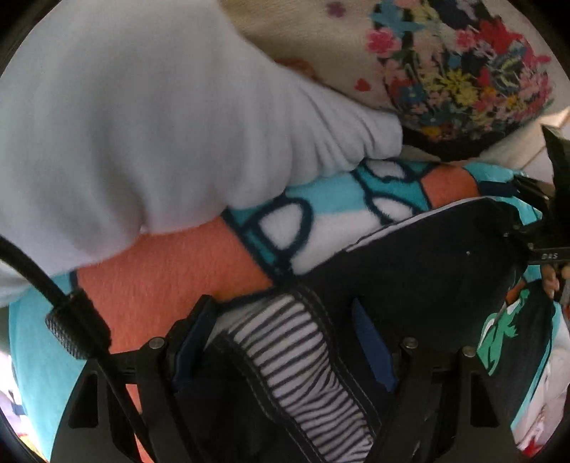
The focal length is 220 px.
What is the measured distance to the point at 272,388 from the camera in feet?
0.25

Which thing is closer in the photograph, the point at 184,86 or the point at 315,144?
the point at 184,86

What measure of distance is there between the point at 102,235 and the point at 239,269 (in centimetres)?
7.9

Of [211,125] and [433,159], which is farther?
[433,159]

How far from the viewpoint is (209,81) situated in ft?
0.17

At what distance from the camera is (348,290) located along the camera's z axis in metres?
0.11

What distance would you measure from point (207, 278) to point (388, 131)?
5.70 inches

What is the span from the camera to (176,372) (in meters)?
0.06

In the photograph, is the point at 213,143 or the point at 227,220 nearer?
the point at 213,143

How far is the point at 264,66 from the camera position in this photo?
67mm

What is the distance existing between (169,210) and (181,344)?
2.14 inches

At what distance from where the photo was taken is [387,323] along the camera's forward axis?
8.0cm

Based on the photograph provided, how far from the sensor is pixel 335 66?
7.9cm

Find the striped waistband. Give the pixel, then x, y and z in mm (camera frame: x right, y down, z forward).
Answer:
(296, 356), at (5, 50, 82)

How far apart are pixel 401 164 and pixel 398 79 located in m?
0.12

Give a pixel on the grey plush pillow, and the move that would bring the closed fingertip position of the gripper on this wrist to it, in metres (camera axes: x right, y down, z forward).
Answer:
[143, 125], offset (-0.039, -0.066, -0.085)

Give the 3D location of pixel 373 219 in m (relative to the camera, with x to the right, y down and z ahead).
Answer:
(0.065, -0.014, 0.148)

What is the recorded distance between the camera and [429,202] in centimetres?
16.5

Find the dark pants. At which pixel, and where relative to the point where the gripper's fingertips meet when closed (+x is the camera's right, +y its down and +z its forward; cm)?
[428, 264], offset (10.0, -1.7, -0.4)

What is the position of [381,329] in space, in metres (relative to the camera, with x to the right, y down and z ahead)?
(0.040, 0.037, 0.077)

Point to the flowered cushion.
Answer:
(445, 64)
